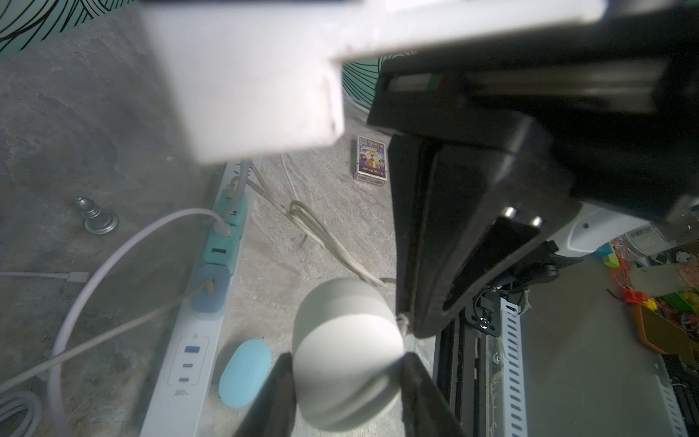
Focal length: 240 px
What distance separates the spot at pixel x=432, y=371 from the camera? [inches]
~13.3 inches
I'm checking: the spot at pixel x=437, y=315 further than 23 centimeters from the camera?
no
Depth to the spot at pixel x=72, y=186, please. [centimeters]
~29.4 centimeters
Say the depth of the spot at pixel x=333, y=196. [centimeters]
~41.2 centimeters
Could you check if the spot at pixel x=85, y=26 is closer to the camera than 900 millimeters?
yes
